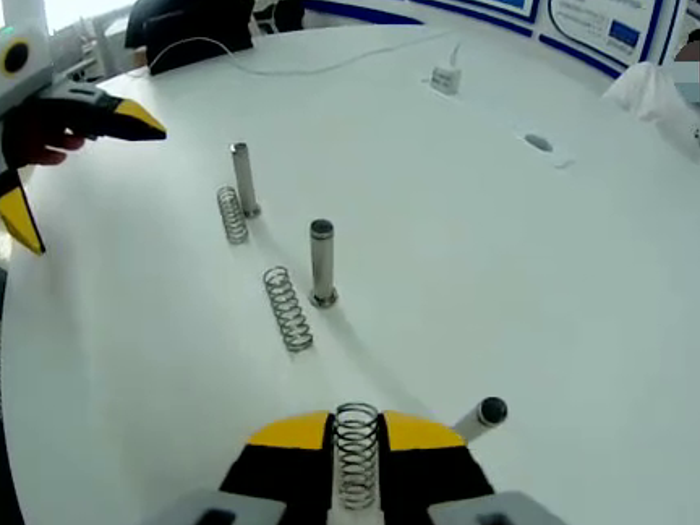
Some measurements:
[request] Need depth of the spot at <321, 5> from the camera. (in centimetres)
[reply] The camera is 321.1 cm from the spot at <321, 5>.
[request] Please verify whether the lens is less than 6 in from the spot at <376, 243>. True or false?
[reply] False.
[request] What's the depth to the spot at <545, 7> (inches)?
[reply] It's about 55.1 in away.
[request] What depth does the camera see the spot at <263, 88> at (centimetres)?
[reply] Close to 43.3 cm.
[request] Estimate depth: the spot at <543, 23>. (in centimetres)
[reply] Close to 148.0 cm.
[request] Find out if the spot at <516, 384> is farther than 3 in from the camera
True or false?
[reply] True.
